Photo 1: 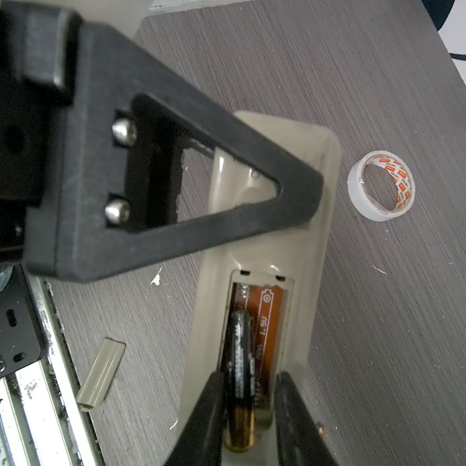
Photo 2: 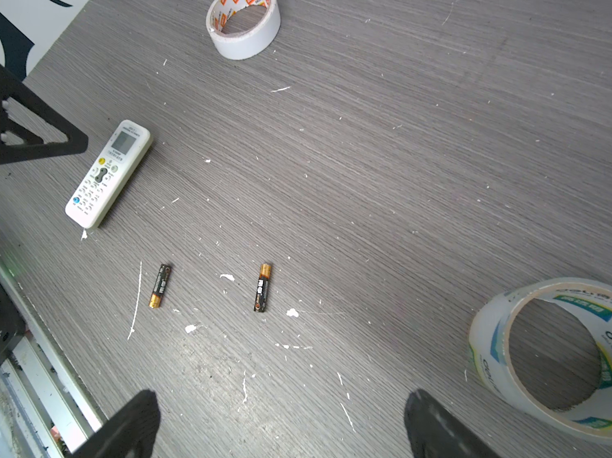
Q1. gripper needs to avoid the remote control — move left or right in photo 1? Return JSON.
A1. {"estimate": "left"}

